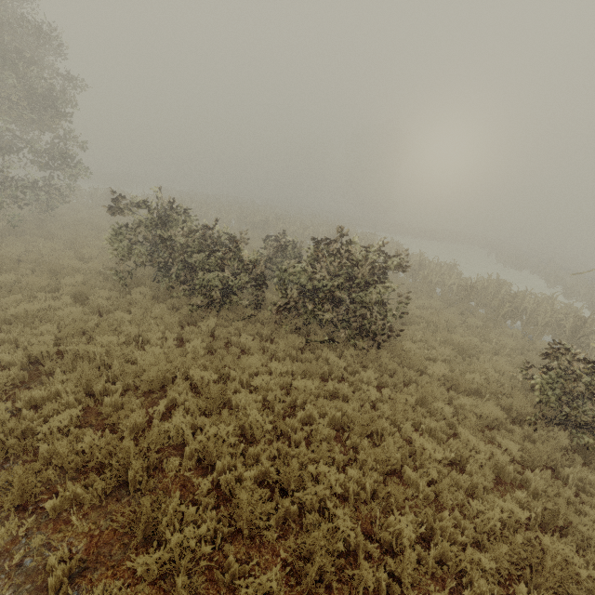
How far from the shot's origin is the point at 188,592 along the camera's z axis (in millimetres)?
3484

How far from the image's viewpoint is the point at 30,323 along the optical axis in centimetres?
807

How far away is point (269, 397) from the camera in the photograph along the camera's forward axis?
6.46 m

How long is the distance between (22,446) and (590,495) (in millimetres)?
10345

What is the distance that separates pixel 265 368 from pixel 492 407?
213 inches

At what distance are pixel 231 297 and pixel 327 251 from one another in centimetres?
345

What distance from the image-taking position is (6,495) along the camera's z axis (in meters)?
4.23

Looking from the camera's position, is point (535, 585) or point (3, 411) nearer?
point (535, 585)

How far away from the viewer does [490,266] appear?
3478 cm

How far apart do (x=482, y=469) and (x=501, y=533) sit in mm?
976

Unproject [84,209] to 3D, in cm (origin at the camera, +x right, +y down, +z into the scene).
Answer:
(-1608, -662, 2242)

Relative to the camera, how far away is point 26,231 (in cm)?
1545

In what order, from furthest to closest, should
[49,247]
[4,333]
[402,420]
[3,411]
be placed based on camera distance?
[49,247], [4,333], [402,420], [3,411]

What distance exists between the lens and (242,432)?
19.4ft

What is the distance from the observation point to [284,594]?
3.64 metres

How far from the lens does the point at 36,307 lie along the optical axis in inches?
318

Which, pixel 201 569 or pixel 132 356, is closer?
pixel 201 569

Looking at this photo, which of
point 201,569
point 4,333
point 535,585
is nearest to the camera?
point 201,569

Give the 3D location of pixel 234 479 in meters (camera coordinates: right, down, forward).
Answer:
(-1.02, 2.96, 4.84)

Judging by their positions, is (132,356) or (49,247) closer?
(132,356)

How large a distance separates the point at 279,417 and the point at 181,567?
10.1ft
